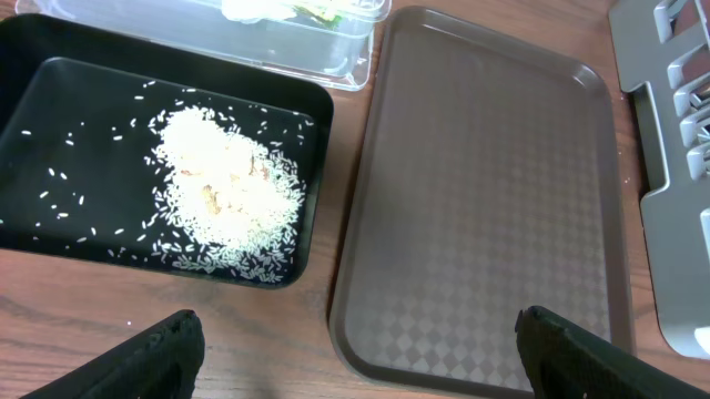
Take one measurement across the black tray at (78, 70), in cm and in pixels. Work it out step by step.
True size ≈ 18.7 cm
Opposite edges: (135, 266), (169, 48)
Size in the image = sqrt((169 - 135)^2 + (266 - 48)^2) = 221 px
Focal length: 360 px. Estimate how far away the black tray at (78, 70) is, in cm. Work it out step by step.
Distance = focal length * true size / size in the image = 360 * 18.7 / 221 = 30.5 cm
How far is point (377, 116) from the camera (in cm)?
37.6
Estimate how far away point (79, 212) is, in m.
0.283
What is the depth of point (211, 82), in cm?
33.3
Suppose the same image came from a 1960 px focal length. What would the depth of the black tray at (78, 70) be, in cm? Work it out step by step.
Distance = focal length * true size / size in the image = 1960 * 18.7 / 221 = 165.8 cm
